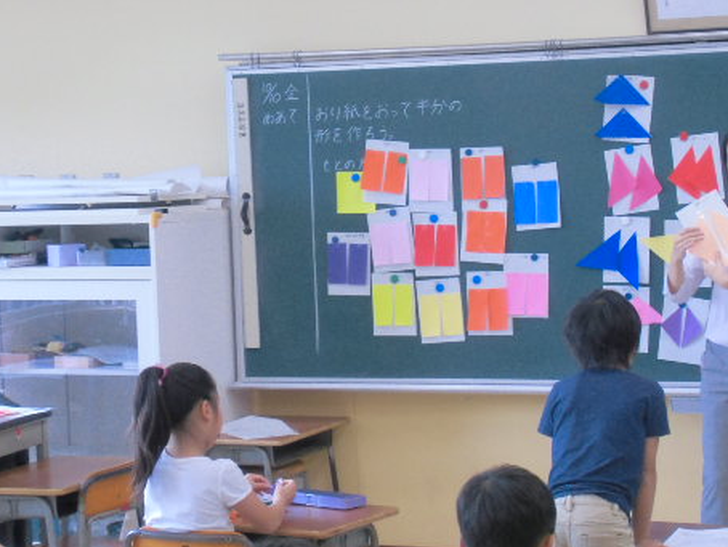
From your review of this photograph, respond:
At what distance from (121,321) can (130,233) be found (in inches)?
15.0

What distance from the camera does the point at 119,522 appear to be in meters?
5.34

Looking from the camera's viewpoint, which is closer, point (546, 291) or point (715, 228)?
point (715, 228)

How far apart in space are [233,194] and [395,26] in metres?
0.95

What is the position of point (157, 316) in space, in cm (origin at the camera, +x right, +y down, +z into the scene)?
(-78, 17, 532)

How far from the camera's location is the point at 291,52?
5638mm

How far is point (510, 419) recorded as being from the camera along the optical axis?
547 centimetres

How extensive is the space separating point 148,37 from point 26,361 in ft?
4.75

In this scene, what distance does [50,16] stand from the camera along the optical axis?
612 cm

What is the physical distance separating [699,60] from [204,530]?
2578mm

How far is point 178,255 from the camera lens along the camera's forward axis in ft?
17.8

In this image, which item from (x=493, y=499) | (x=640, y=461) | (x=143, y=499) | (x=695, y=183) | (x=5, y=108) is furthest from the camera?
(x=5, y=108)

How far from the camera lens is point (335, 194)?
5.53m

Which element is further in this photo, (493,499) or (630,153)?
(630,153)

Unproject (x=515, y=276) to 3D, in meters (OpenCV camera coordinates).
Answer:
(0.58, 0.01, 5.30)

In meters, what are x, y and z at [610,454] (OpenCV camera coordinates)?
(0.59, 0.44, 3.32)

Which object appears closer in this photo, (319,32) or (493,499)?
(493,499)

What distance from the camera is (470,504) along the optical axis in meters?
2.40

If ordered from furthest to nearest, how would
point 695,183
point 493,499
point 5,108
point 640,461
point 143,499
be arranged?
point 5,108 > point 695,183 > point 143,499 > point 640,461 > point 493,499

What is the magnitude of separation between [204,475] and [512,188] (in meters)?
2.04

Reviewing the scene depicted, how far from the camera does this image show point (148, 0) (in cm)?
593

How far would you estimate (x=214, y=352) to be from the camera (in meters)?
5.60

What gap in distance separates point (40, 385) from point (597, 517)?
3300mm
